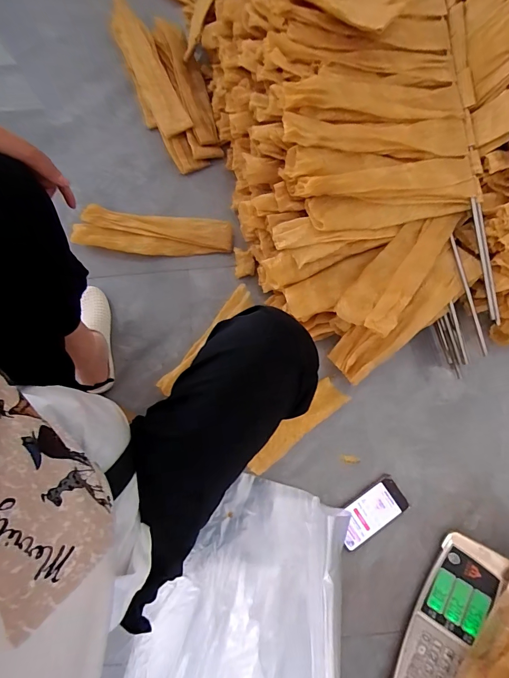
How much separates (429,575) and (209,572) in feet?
1.393

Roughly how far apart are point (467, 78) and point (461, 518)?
0.883m

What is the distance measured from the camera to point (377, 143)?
694 mm

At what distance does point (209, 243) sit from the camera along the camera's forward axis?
85.7 centimetres

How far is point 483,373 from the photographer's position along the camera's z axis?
2.625 ft

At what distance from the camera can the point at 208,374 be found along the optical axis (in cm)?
39.2

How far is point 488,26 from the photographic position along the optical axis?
0.678 meters

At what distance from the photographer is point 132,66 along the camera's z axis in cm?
96.1

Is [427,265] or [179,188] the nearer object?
[427,265]

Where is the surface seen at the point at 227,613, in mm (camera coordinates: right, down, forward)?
(-51, 527, 689)

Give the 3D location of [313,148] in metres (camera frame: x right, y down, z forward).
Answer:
(0.108, -0.349, 0.656)

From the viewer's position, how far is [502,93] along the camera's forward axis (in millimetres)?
678

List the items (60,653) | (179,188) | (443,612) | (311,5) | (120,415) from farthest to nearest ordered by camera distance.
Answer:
(179,188) > (311,5) > (443,612) > (120,415) > (60,653)

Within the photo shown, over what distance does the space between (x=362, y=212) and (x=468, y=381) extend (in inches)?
17.52

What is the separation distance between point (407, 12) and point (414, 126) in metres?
0.216

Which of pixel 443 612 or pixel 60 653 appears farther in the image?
pixel 443 612

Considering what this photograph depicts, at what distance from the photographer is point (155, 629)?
26.70 inches

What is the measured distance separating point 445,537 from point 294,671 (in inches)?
14.80

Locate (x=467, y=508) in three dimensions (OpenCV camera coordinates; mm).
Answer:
(437, 347, 736)

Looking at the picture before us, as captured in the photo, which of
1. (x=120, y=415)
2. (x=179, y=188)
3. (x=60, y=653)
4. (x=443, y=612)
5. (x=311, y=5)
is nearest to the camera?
(x=60, y=653)

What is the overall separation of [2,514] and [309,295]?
1.905 feet

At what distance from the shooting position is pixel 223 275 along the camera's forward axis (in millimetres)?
854
